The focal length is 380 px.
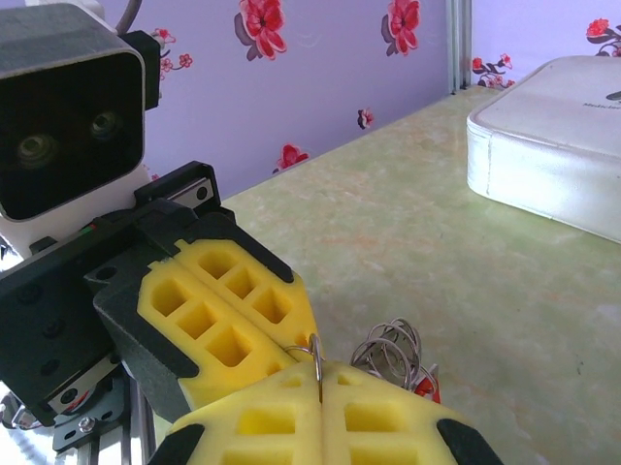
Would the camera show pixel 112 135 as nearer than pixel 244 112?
Yes

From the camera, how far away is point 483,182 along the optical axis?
1.529 ft

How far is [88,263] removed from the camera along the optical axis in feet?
0.390

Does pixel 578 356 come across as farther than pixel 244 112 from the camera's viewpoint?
No

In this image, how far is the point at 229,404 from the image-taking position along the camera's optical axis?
0.071 meters

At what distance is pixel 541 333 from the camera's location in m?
0.321

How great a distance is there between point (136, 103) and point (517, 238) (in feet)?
1.349

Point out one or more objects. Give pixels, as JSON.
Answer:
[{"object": "ring", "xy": [316, 356]}, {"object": "red tag", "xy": [424, 387]}]

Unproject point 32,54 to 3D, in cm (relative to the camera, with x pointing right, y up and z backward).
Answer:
(-6.0, 3.8, -8.0)

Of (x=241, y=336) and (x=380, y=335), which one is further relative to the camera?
(x=380, y=335)

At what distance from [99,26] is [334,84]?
26.65 inches

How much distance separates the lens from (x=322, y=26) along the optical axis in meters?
0.660

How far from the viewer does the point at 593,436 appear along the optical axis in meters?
0.257

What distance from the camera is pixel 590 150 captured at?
0.354m

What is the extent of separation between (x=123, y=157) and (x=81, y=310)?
5.2cm

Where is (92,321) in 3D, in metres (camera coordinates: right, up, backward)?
(-0.075, -0.030, -0.127)

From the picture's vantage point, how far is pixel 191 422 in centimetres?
6.5

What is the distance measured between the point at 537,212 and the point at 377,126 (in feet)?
1.472
